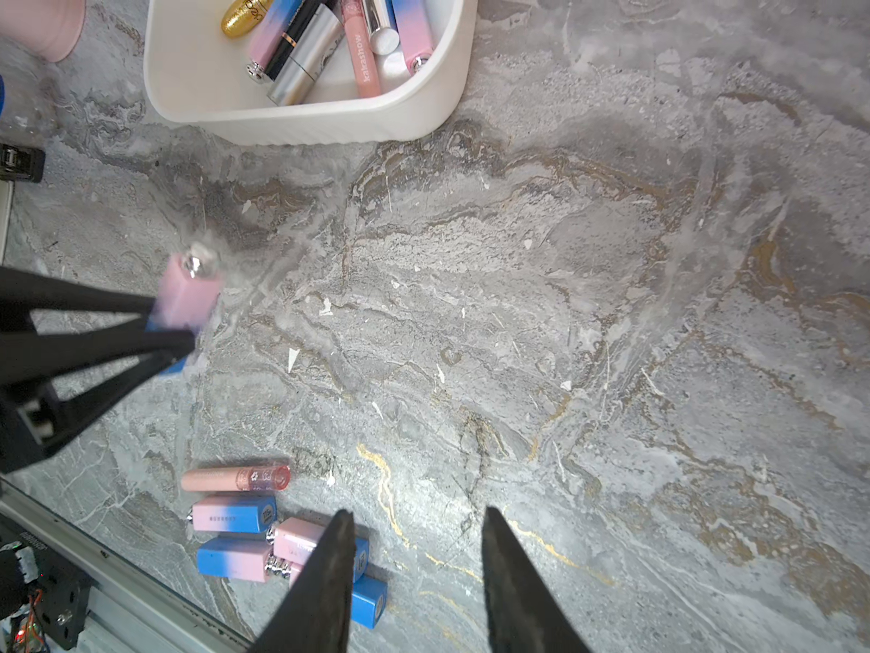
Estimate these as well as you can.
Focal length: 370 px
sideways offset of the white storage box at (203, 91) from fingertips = 181mm left.
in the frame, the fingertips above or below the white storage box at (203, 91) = Below.
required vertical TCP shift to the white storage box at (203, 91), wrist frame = 112mm up.
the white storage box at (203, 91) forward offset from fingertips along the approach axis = 283mm.
